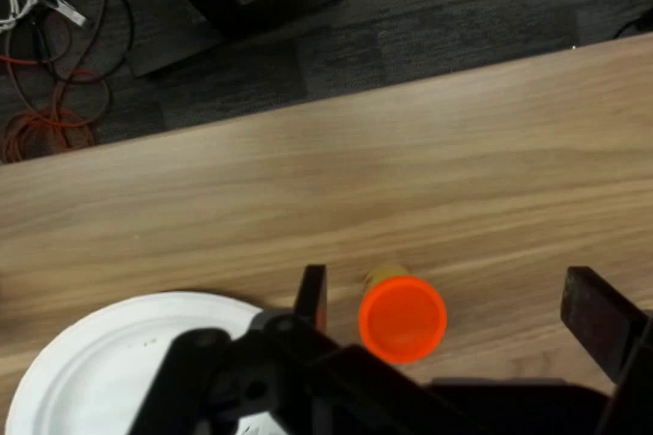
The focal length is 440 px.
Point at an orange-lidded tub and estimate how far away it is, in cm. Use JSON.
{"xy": [403, 319], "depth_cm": 25.6}
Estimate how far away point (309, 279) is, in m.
0.143
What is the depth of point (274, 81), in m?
1.326
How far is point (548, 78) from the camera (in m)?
0.291
